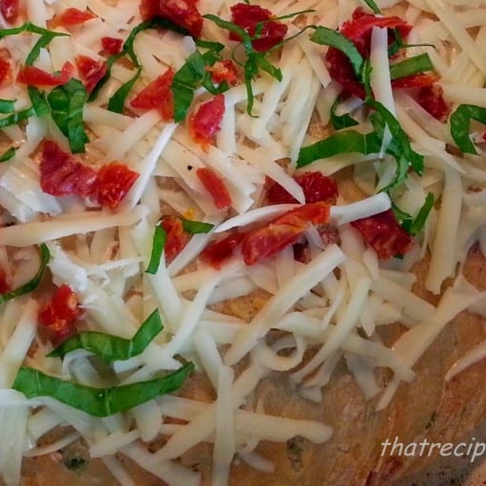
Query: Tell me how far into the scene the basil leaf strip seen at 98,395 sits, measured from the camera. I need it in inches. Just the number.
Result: 9.6
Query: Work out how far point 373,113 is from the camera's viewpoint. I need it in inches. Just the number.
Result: 10.1
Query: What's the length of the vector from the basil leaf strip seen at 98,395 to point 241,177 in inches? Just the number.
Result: 2.2
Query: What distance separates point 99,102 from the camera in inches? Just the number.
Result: 10.2
